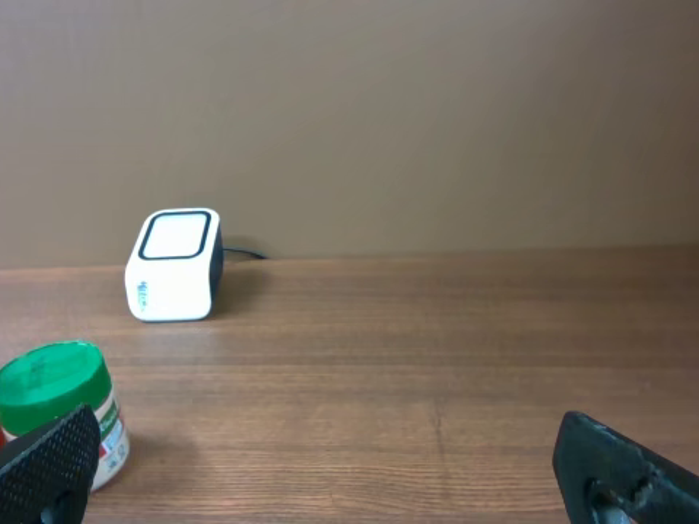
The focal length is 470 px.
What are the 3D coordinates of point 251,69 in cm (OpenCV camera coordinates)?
(-11.5, -22.4, 54.2)

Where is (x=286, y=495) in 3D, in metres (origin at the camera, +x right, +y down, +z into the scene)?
(-0.041, 0.151, 0.303)

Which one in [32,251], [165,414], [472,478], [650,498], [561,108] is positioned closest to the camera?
[650,498]

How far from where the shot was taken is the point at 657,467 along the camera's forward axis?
70 millimetres

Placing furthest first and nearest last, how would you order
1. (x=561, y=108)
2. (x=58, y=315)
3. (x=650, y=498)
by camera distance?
(x=561, y=108)
(x=58, y=315)
(x=650, y=498)

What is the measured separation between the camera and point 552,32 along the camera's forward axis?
1.757 ft

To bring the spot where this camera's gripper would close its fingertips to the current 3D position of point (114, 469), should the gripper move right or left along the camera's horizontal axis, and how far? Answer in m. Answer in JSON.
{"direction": "left", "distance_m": 0.153}

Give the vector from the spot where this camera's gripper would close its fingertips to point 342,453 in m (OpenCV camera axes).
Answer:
(0.000, 0.101, 0.239)

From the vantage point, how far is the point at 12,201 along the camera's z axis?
0.601 m

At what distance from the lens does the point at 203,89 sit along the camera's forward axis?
0.550m

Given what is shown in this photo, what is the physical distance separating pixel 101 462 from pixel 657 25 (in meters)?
0.681

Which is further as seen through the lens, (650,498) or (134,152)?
(134,152)

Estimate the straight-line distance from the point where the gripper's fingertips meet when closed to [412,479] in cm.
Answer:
24.8

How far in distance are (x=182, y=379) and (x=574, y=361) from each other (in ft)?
1.139

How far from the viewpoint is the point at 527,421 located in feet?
1.185

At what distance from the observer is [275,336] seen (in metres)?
0.470

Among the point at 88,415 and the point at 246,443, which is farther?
the point at 246,443

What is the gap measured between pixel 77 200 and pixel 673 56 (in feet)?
2.443

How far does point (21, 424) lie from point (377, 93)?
472mm

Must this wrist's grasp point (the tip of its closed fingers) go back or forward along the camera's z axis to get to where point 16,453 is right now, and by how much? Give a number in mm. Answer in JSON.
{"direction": "back", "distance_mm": 25}

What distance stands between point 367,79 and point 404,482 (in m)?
0.431

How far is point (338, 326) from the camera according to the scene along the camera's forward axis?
485 mm

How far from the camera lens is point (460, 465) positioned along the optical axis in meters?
0.324

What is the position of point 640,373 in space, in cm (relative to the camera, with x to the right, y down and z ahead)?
(24.6, 9.5, 41.1)

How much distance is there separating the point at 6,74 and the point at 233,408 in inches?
19.20

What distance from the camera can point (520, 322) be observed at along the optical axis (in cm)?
48.7

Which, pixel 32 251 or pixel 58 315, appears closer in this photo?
pixel 58 315
